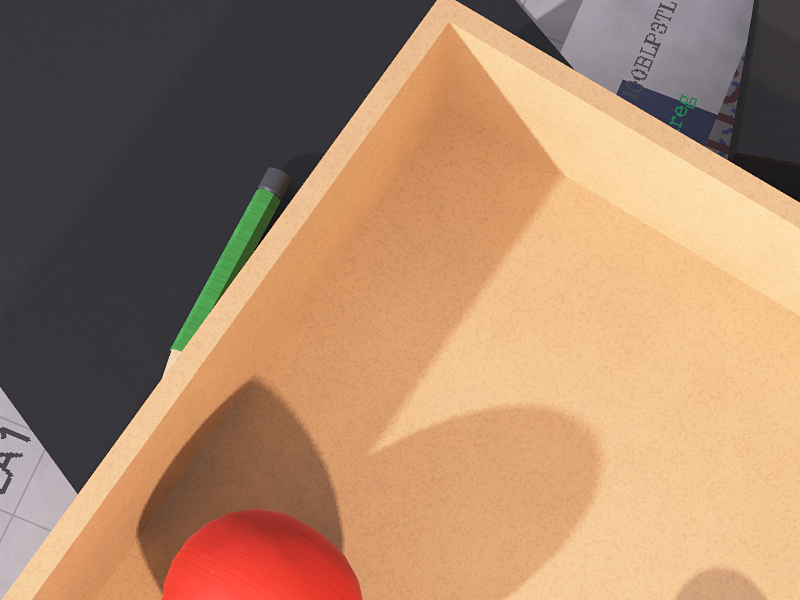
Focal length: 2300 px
The pencil at pixel (235, 253) sits 34 inches from the camera.
From where the picture was taken, pixel (720, 573) is about 32 inches away.
From the look of it, pixel (729, 390) is 33 inches from the camera.
The estimated depth of pixel (38, 171) from the camera is 35 inches.
In camera coordinates, pixel (123, 537) has a depth of 32 inches.
Pixel (265, 185) lies at roughly 34 inches from the camera.
